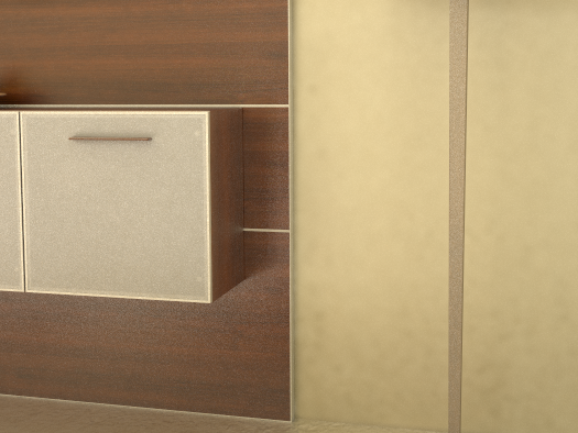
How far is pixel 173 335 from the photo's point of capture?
331 centimetres

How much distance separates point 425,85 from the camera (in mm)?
3030

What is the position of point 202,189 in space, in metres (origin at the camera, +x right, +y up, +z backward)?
(-0.25, 0.08, -2.85)

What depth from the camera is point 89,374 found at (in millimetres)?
3411

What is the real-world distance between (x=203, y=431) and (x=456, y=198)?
3.73 ft

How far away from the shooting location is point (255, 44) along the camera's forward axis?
3100 mm

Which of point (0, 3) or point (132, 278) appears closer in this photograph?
point (132, 278)

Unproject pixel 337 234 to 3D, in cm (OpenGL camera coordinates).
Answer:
(16, -6, -316)

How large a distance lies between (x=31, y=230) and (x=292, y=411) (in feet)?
3.40

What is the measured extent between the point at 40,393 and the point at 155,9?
1.42 metres

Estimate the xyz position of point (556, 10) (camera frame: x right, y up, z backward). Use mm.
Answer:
(792, 612, -2904)

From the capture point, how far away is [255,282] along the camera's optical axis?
321 cm

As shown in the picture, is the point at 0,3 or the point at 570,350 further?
the point at 0,3

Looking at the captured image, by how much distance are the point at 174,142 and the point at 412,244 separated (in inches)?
32.6

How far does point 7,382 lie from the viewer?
350cm

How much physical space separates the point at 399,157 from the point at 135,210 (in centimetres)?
84

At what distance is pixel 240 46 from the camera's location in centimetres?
311

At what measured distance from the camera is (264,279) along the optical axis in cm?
320

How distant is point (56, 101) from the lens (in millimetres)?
3299

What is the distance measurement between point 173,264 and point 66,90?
2.63 feet
